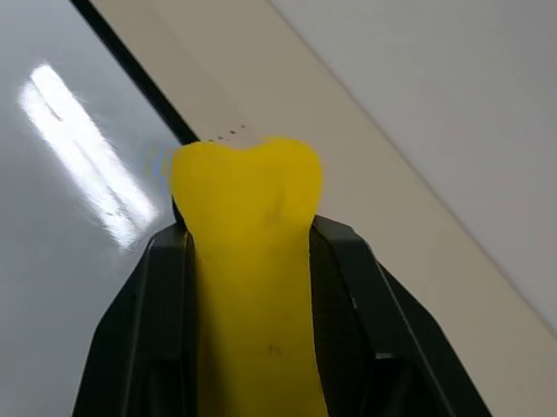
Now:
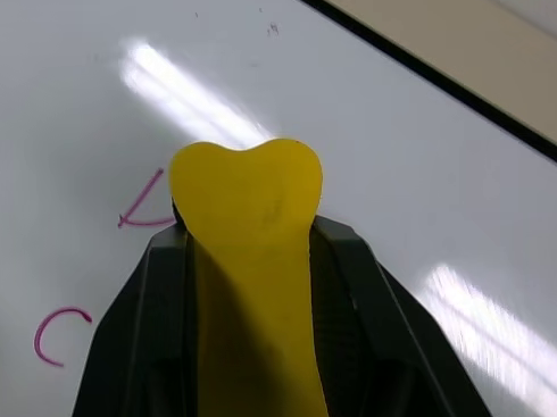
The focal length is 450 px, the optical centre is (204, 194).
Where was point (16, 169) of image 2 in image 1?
out of view
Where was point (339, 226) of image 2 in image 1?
on the gripper
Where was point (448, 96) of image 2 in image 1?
hidden
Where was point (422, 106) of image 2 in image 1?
hidden
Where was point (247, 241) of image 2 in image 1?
moved
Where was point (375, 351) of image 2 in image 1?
on the gripper
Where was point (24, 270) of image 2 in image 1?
out of view
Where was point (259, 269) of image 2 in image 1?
moved
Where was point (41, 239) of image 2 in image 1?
out of view
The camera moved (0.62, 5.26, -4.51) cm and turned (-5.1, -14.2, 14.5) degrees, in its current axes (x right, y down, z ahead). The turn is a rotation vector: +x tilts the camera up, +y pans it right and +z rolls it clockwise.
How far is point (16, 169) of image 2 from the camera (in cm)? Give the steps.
Same point in image 1: out of view, so can't triangulate
Depth ≈ 17.5 cm
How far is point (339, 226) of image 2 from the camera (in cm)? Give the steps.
Same point in image 1: it moves with the camera, so can't triangulate
Depth ≈ 9.1 cm
